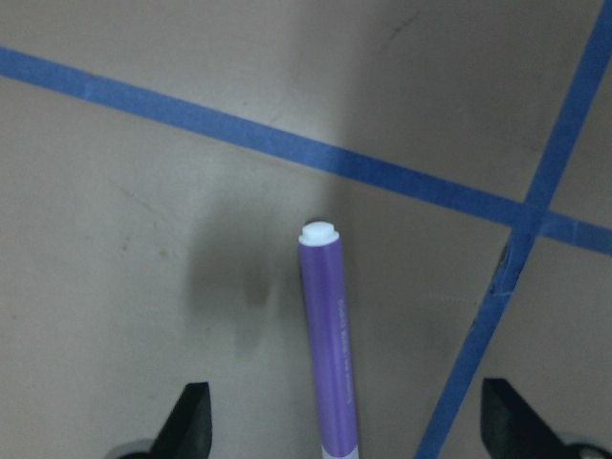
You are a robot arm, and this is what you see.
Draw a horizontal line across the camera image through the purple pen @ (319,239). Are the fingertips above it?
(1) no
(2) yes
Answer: (1)
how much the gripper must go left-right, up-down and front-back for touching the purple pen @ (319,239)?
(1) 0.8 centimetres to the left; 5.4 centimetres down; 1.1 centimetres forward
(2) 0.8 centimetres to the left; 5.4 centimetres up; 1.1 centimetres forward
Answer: (2)
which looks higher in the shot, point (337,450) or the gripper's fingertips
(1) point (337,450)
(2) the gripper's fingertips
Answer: (2)
